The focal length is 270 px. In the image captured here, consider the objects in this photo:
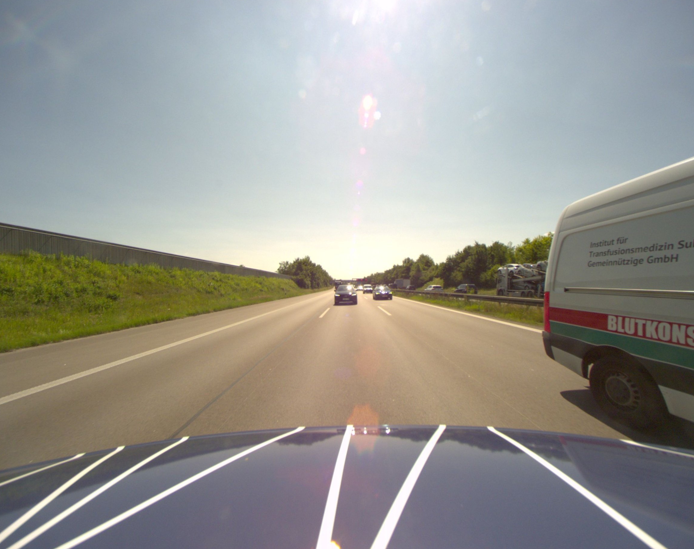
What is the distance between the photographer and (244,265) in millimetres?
49414

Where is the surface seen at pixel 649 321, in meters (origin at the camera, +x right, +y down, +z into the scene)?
(2.77, 0.43, 2.47)

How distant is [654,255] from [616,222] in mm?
547

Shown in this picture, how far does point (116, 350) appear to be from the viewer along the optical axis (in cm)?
804

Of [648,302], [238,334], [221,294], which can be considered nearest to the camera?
[648,302]

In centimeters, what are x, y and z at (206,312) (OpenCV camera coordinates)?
(-972, 270, 1890)

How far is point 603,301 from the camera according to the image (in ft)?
9.67

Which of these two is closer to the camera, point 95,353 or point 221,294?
point 95,353

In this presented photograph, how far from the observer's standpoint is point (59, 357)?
24.3ft

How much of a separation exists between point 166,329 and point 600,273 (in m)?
14.6

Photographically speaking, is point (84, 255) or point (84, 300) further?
point (84, 255)

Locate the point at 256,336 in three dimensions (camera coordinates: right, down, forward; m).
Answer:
(-3.20, 2.21, 9.58)

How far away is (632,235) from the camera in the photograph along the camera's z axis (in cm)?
274

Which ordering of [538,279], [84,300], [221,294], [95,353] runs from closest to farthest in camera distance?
[538,279] → [95,353] → [84,300] → [221,294]

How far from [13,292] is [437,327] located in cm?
1887

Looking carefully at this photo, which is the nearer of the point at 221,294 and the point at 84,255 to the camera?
the point at 84,255

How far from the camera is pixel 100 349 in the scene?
8420 millimetres

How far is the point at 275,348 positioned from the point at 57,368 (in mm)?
4929

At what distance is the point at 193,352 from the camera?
288 inches

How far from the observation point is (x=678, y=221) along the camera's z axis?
239 cm

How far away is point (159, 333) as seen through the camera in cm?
1129

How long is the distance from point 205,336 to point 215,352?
320 centimetres

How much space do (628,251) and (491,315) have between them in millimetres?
2525
